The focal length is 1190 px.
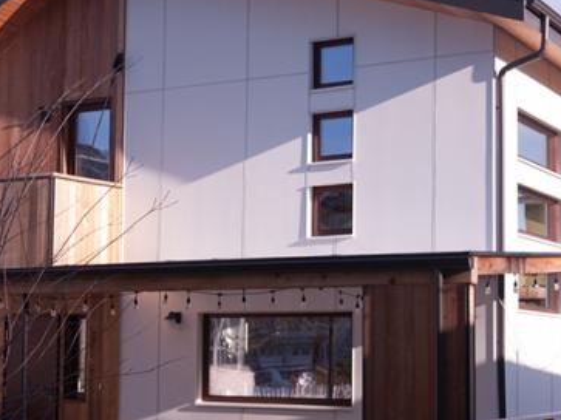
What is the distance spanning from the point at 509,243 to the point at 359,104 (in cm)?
252

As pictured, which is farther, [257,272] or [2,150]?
[2,150]

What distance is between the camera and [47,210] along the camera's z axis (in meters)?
14.4

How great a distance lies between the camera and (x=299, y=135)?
14.8m

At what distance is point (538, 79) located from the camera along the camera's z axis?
49.0 feet

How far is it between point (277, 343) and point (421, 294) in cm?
382

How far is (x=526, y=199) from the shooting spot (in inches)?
584

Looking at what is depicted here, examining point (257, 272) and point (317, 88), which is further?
point (317, 88)

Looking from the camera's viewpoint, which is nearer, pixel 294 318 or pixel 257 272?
pixel 257 272

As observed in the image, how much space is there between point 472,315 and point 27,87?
791 centimetres

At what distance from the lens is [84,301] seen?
15126 mm

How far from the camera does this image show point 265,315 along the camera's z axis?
14.9 metres

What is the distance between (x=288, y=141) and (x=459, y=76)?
233 centimetres

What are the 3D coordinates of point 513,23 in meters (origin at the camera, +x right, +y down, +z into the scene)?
(2.67, -2.13, 13.63)

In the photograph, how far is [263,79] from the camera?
15.1m

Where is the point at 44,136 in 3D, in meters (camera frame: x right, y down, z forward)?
(-3.24, -1.00, 16.47)

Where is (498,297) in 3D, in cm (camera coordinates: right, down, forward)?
(250, 100, 1353)

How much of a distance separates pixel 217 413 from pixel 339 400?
1661mm

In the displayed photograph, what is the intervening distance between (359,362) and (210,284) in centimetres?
243

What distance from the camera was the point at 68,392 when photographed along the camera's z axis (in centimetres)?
1596

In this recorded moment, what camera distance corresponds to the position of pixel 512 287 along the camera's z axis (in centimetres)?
1376
